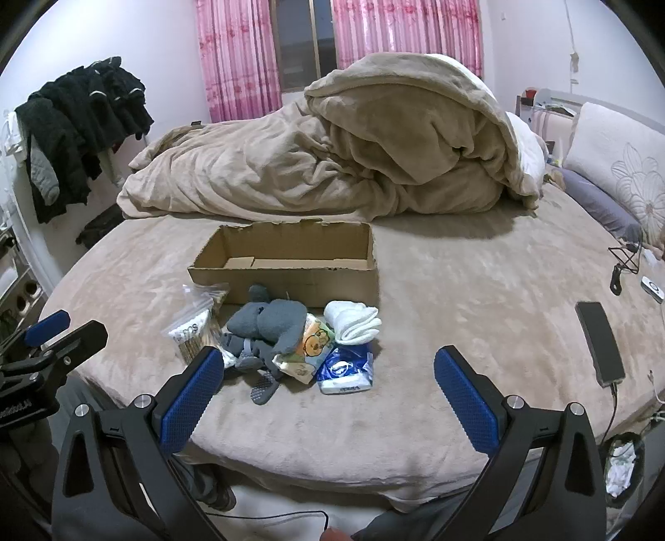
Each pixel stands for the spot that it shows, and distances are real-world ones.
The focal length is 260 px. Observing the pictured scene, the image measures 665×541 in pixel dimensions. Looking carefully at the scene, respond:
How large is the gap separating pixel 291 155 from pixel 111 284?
0.484 meters

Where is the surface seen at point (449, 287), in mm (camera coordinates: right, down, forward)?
(180, 21, 355)

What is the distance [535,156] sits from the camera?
0.568 metres

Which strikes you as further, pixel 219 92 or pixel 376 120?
pixel 219 92

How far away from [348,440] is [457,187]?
0.524 metres

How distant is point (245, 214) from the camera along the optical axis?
0.556m

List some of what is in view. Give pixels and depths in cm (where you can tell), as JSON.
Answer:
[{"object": "bunched beige duvet", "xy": [333, 158], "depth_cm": 51.4}, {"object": "phone", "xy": [601, 343]}, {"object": "remote", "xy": [653, 288]}, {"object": "blue tissue pack", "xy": [345, 371], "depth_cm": 25.5}, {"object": "cartoon tissue pack", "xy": [314, 343], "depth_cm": 24.8}]

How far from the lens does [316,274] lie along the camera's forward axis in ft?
0.978

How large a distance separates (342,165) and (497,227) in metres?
0.383

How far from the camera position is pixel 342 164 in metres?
0.515

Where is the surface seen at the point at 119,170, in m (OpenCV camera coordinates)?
(-1.493, -0.733, 1.267)

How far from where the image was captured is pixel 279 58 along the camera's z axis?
209.5cm

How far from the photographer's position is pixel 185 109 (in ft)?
6.736

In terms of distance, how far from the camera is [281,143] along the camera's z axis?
0.475 meters

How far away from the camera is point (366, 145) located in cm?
45.8

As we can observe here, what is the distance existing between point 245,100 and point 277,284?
2.930m

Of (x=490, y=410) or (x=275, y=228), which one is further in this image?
(x=275, y=228)

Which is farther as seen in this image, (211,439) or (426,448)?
(211,439)
